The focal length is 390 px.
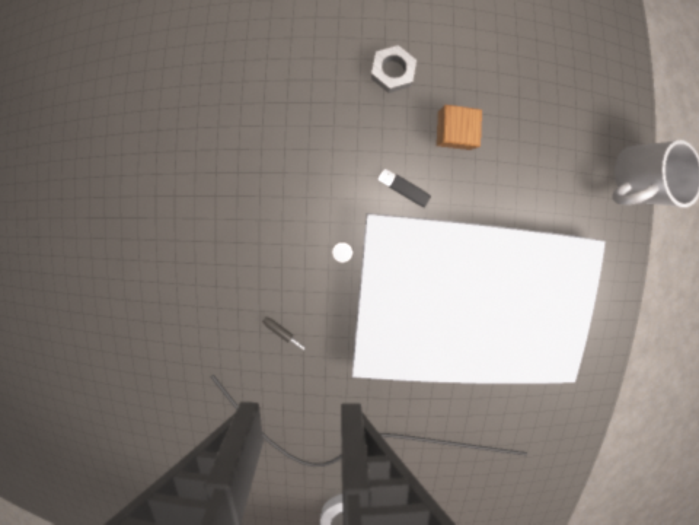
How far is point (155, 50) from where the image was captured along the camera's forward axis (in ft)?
1.135

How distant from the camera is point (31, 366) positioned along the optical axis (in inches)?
16.48

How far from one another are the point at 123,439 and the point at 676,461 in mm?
2424

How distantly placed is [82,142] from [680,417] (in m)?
2.358

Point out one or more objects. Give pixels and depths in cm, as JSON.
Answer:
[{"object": "mug", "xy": [650, 174], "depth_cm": 29.8}, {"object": "cube", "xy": [459, 127], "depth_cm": 32.5}, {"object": "coin", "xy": [342, 253], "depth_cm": 38.0}, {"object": "plug", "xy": [405, 188], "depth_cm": 36.2}, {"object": "box", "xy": [472, 302], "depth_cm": 35.1}, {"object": "nut", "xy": [398, 59], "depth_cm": 33.7}]

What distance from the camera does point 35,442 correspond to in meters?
0.445

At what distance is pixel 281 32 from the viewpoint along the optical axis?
343 mm

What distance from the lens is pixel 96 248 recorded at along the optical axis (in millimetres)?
386

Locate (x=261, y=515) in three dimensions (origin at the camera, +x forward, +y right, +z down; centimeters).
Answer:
(44.7, -11.9, 34.5)

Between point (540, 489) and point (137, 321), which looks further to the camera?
point (540, 489)

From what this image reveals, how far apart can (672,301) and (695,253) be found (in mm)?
235

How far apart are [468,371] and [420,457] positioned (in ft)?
0.468

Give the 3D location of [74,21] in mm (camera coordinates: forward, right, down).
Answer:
(336, -342, -302)

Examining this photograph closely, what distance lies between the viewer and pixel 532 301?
350 mm

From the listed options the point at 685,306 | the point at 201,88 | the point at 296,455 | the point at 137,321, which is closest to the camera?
the point at 201,88

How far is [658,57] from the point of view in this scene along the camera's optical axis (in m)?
1.058

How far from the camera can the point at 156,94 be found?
0.355 m

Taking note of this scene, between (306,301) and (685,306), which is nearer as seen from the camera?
(306,301)
